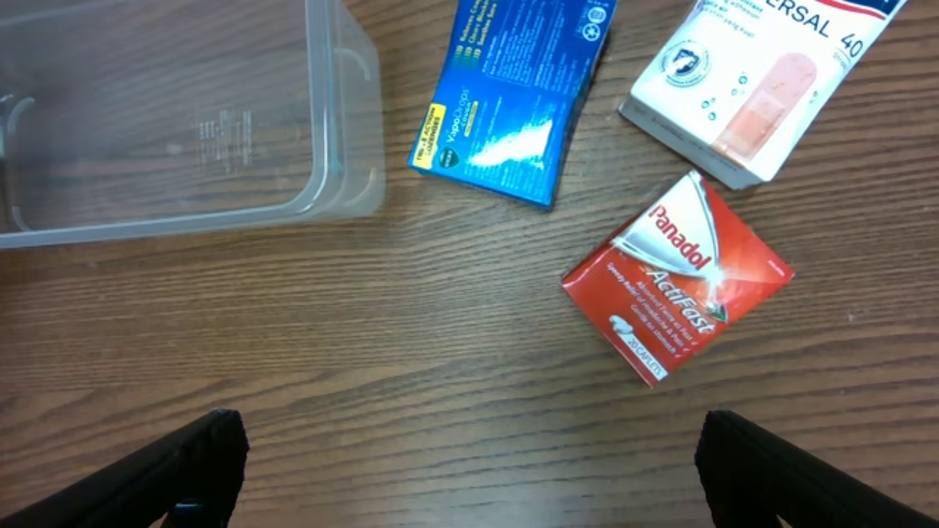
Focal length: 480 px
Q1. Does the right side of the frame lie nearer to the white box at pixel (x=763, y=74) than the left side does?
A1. Yes

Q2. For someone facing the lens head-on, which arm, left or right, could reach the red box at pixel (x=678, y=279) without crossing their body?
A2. Left

